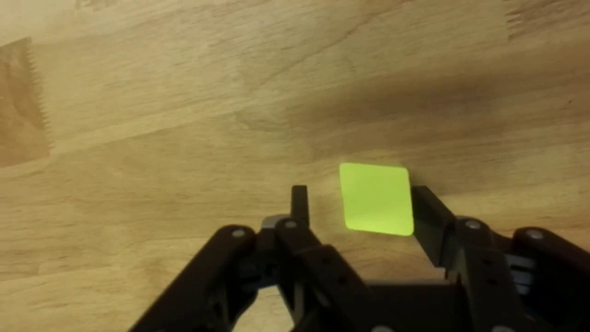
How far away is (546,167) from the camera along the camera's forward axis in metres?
0.16

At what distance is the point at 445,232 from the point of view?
12.9 centimetres

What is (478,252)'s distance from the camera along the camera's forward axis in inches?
3.93

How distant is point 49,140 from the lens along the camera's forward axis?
0.22 m

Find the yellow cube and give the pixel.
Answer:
(378, 198)

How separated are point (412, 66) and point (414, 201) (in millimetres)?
66

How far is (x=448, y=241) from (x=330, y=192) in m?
0.07

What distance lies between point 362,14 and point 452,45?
0.05 m

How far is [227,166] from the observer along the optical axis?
19.2 cm

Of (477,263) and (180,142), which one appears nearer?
(477,263)

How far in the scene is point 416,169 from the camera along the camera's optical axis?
16.9 cm

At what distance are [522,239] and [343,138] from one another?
0.294ft

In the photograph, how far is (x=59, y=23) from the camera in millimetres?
210

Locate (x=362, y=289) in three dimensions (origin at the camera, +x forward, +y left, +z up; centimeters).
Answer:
(8.4, -1.6, -3.0)

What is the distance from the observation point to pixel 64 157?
217 millimetres

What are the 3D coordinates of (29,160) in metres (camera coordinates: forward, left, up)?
(0.224, 0.176, 0.005)

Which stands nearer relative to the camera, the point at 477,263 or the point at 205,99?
the point at 477,263

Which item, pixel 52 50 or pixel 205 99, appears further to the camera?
pixel 52 50
